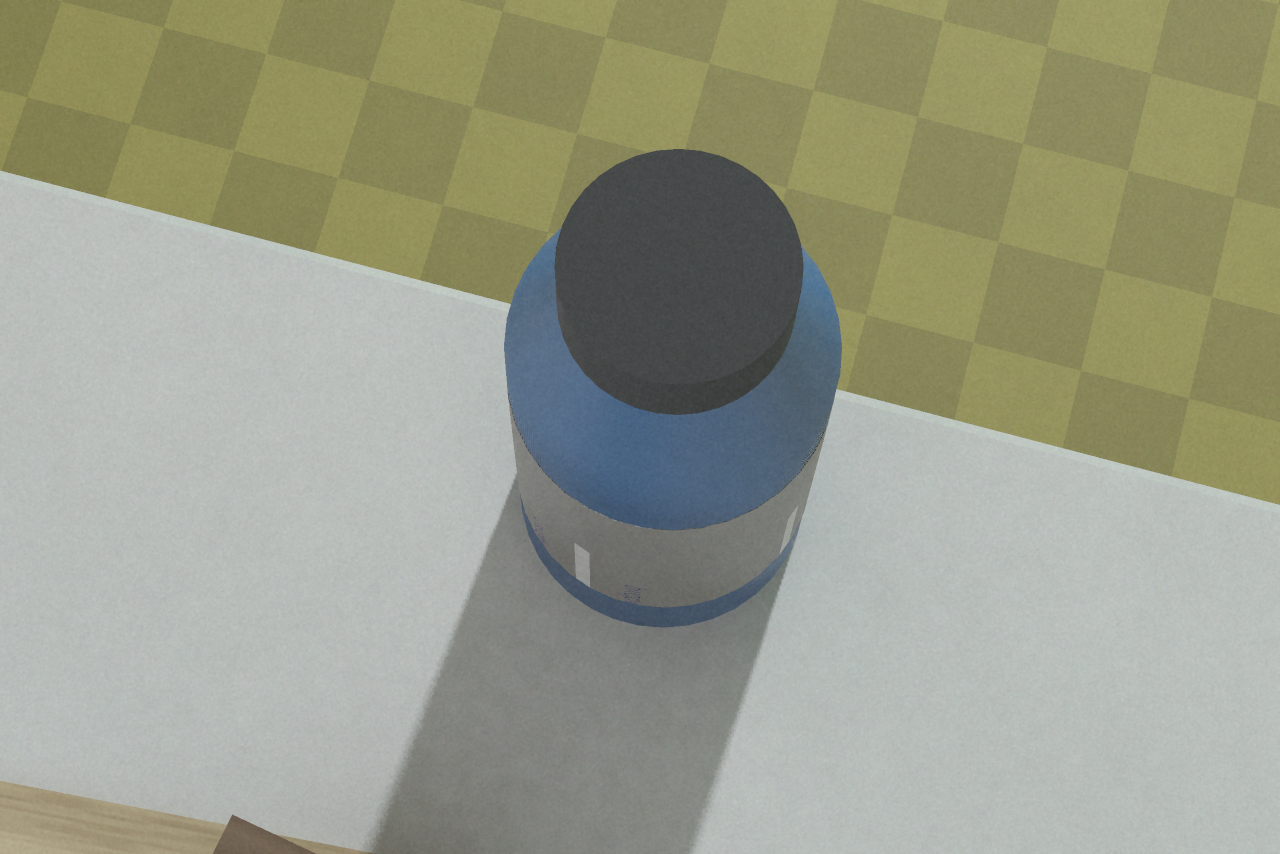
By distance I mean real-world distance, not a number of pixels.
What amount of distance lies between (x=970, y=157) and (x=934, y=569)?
2.647ft

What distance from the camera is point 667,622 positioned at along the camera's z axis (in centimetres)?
43.3

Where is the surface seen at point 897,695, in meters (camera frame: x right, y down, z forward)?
(0.039, 0.041, 0.434)

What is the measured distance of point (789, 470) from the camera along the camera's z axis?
371 millimetres

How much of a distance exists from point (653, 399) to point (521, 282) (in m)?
0.037

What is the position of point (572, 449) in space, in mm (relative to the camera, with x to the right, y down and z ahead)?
(-9, 3, 363)

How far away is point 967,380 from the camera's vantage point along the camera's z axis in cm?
120.1

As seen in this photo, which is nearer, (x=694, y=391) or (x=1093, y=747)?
(x=694, y=391)

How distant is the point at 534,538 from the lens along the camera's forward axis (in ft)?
1.417

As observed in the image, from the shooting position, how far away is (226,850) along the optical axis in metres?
0.387

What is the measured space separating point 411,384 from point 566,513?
67 mm

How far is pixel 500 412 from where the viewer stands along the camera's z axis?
0.446 m

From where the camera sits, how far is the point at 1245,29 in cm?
124.7

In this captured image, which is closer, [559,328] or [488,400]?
[559,328]

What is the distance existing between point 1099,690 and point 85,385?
0.165m

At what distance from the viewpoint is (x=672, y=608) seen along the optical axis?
1.391 feet

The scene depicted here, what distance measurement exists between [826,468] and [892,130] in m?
0.803

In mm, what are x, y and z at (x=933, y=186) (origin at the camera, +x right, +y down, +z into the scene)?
(127, -104, 1225)

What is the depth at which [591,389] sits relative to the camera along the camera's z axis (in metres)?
0.354
